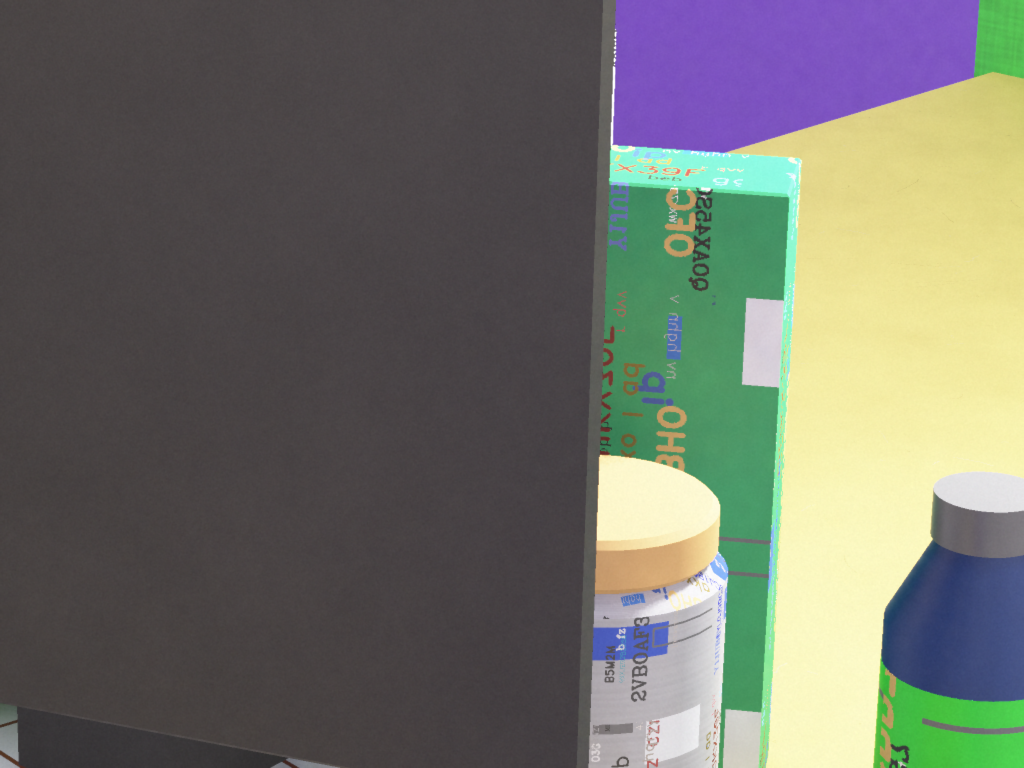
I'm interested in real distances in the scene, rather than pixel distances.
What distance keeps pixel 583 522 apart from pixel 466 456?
28mm

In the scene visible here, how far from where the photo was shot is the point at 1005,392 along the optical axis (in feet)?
4.44

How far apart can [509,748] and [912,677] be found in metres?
0.22

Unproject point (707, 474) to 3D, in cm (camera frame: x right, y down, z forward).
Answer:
(5.6, 2.6, 96.5)

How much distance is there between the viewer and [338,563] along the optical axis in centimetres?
71.9

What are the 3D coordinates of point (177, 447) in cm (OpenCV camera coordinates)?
(-7.1, 1.4, 72.4)

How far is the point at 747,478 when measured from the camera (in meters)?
0.96

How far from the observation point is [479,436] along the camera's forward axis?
0.70m

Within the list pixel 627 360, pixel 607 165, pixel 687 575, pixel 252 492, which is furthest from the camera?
pixel 627 360

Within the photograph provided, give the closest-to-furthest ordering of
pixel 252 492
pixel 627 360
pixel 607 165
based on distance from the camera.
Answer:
pixel 607 165 < pixel 252 492 < pixel 627 360

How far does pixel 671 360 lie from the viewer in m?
0.96

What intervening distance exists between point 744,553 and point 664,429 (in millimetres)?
43

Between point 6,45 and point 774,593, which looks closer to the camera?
point 6,45

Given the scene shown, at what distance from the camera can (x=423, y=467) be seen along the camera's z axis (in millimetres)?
705

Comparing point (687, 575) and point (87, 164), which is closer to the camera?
point (87, 164)

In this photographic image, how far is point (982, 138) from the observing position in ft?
5.63

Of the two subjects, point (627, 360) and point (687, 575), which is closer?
point (687, 575)

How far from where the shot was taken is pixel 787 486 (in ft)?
4.10

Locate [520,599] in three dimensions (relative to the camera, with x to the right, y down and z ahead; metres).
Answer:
(0.002, 0.045, 0.706)

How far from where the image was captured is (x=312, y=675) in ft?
2.40

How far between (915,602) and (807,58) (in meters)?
3.80

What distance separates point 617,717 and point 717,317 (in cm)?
12.6

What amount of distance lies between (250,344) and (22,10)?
0.08 meters
